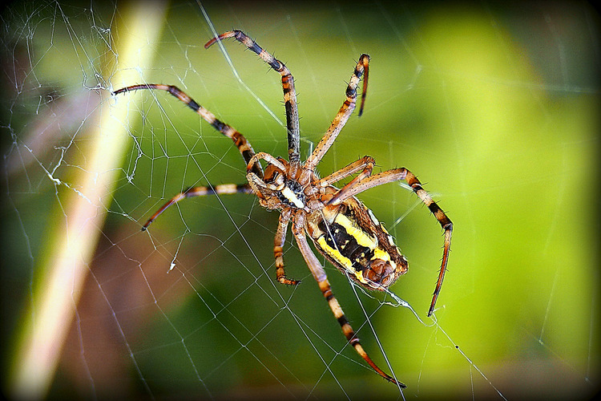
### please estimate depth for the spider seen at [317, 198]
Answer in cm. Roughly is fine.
About 6 cm

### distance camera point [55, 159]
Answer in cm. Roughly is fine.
About 7 cm

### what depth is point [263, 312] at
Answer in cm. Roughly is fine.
About 8 cm

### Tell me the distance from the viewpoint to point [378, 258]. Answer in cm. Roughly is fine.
About 6 cm

